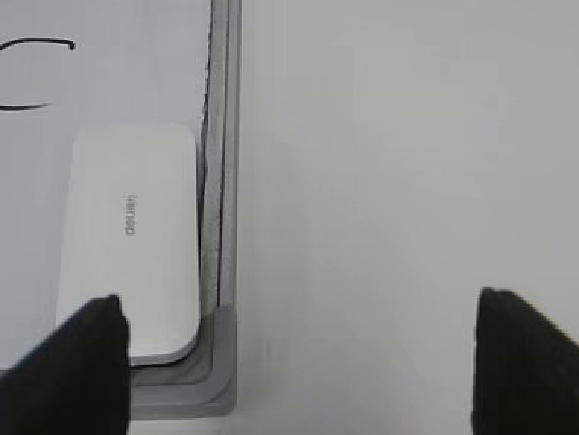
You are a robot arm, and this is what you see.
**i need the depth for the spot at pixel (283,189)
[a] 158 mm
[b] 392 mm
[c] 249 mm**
b

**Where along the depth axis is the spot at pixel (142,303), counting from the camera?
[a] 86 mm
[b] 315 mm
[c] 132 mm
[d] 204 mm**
b

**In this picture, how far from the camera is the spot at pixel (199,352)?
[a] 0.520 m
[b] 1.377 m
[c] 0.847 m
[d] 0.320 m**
d

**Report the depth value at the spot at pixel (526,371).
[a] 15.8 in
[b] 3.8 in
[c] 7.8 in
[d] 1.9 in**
b

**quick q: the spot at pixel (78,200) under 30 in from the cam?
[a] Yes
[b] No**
a

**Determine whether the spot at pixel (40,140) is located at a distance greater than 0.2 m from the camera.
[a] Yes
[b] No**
a

